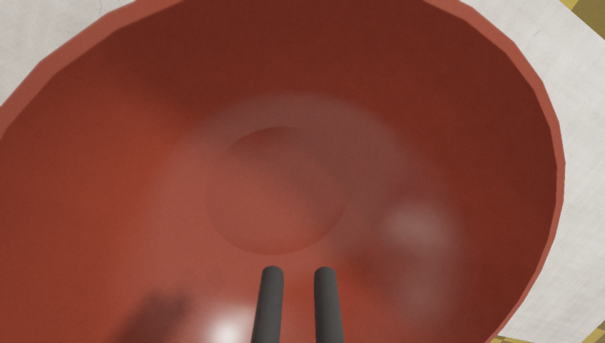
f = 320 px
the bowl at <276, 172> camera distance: 15.4 centimetres
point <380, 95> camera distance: 13.0 centimetres
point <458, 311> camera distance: 14.8 centimetres
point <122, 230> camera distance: 12.9 centimetres
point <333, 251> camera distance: 17.9 centimetres
